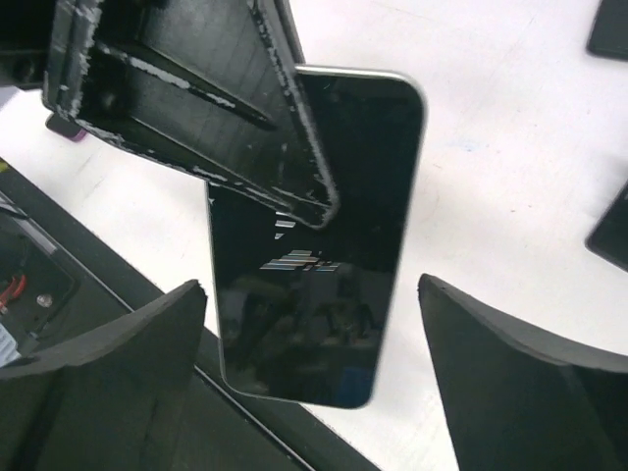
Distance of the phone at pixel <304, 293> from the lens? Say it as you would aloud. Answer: Fifteen centimetres
